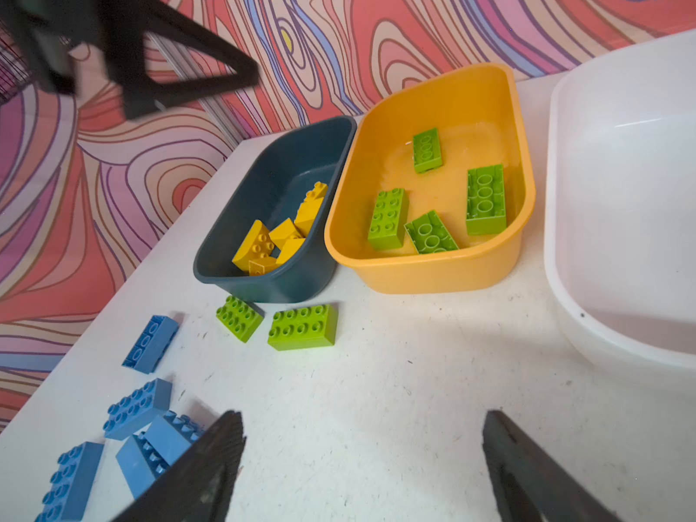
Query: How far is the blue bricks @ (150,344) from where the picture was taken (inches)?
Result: Approximately 14.3 inches.
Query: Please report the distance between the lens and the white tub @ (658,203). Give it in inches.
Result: Looks like 8.2 inches.
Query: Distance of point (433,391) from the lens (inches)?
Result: About 8.3 inches.
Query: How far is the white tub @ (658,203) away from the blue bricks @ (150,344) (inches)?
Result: ~20.1 inches
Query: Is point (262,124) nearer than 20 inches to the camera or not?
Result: No
